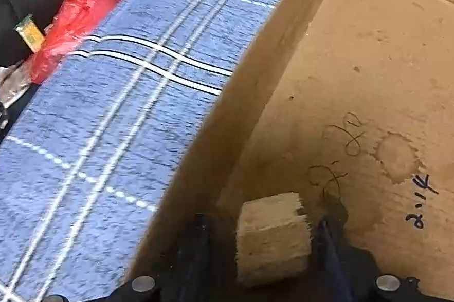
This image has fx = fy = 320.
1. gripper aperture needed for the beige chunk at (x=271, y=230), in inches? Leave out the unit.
1.0
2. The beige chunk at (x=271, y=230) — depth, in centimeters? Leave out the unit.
10.3
